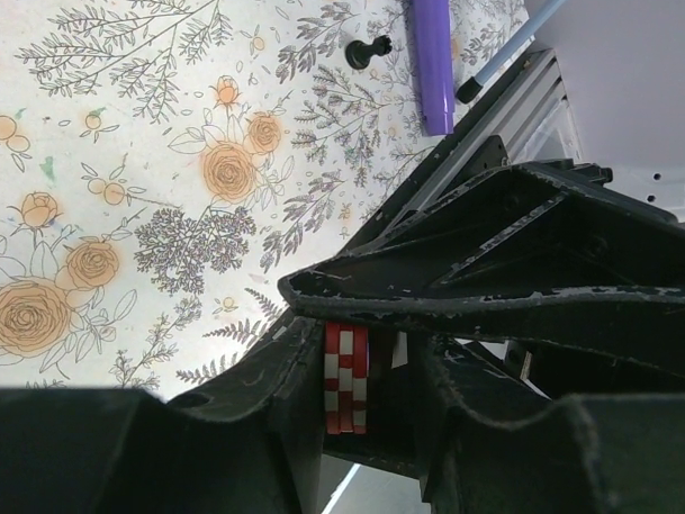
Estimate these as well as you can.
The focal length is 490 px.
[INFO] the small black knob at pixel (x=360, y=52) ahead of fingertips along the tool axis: 31 centimetres.
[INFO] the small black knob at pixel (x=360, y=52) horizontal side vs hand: Left.
